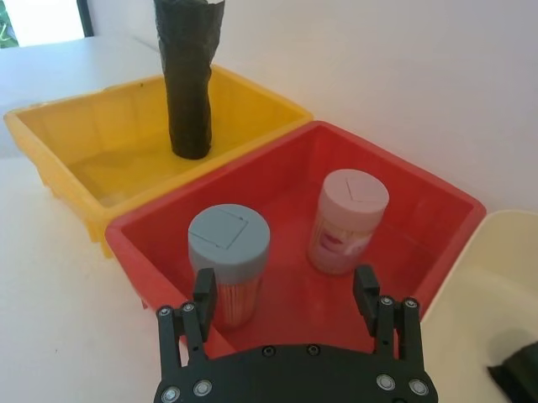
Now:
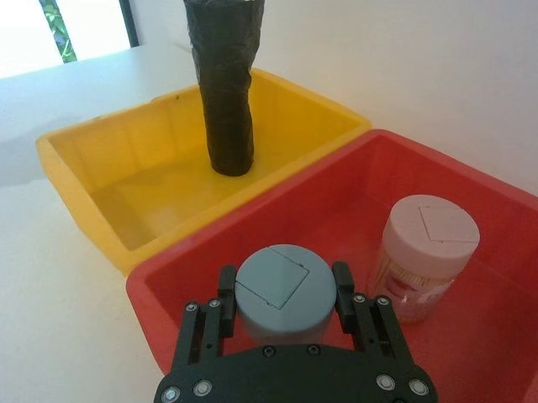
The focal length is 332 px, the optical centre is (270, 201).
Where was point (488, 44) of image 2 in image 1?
[403, 56]
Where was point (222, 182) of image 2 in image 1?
[182, 162]
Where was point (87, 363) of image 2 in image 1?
[59, 314]
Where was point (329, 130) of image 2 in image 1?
[278, 121]
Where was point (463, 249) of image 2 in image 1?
[376, 207]
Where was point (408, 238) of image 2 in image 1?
[336, 199]
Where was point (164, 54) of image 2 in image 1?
[122, 46]
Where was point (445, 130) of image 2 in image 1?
[374, 125]
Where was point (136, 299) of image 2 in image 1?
[114, 244]
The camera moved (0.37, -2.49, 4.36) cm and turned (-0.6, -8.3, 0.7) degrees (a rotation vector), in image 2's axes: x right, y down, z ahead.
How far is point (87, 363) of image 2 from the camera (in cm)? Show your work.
Same point in image 1: (59, 314)
Lens distortion: small
Without the rotation = (59, 314) rotated by (0.6, 8.3, -0.7) degrees = (123, 304)
Disparity in y = 304 - 363 = -59 px
Pixels from centre = 304 - 201 = 103 px
Depth = (focal length × move down - pixels from centre × move ahead) / disparity = (332 × (-2.49) - 103 × 4.36) / (-59) = (-826.68 - 449.08) / (-59) = -1275.76 / (-59) = 21.6 cm
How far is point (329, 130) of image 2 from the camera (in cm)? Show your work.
Same point in image 1: (278, 121)
Lens distortion: small
Without the rotation = (278, 121) rotated by (0.6, 8.3, -0.7) degrees = (326, 116)
Disparity in y = 116 - 130 = -14 px
Pixels from centre = 116 - 201 = -85 px
Depth = (focal length × move down - pixels from centre × move ahead) / disparity = (332 × (-2.49) - (-85) × 4.36) / (-14) = (-826.68 - (-370.6)) / (-14) = -456.08 / (-14) = 32.6 cm
